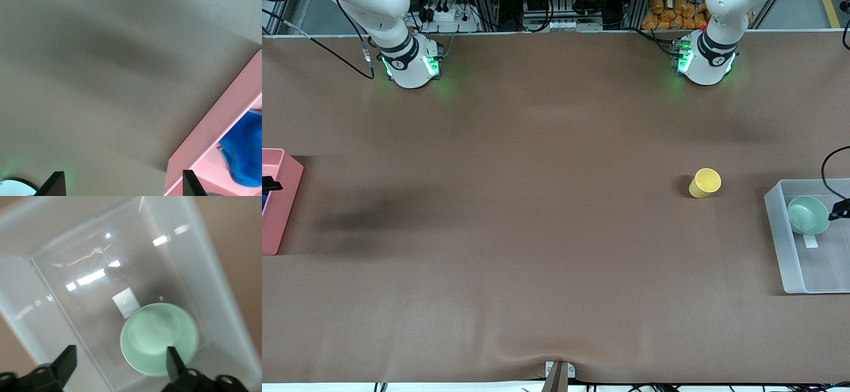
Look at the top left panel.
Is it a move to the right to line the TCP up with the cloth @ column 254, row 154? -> yes
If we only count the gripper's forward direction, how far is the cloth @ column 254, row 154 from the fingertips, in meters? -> 0.197 m
